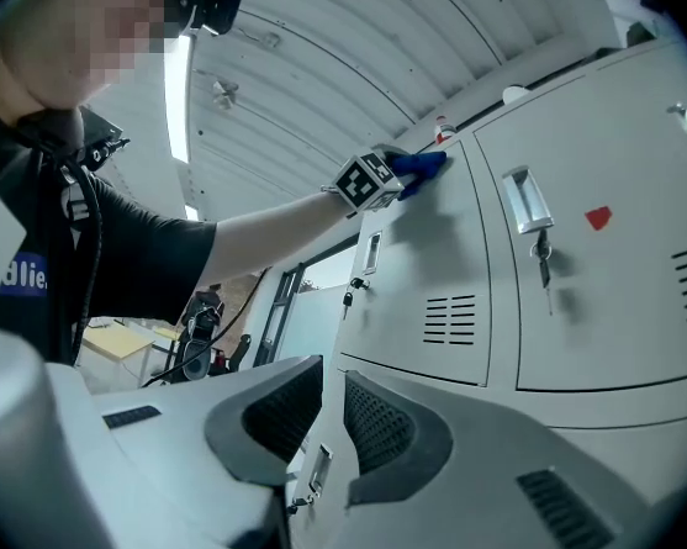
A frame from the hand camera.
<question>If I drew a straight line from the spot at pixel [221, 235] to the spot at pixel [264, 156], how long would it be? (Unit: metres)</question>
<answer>1.825 m</answer>
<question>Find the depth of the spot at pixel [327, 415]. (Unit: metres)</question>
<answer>0.309 m</answer>
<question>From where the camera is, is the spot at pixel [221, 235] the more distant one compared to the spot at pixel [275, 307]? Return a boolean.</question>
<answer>False</answer>
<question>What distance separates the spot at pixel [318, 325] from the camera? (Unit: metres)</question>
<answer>2.129 m</answer>
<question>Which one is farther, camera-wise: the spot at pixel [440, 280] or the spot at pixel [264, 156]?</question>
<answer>The spot at pixel [264, 156]</answer>
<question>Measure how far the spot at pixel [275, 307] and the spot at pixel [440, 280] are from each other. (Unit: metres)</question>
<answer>3.635 m</answer>
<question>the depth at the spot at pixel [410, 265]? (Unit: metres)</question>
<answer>0.302 m</answer>
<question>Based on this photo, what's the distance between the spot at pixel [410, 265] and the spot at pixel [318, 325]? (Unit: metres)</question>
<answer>1.966 m</answer>
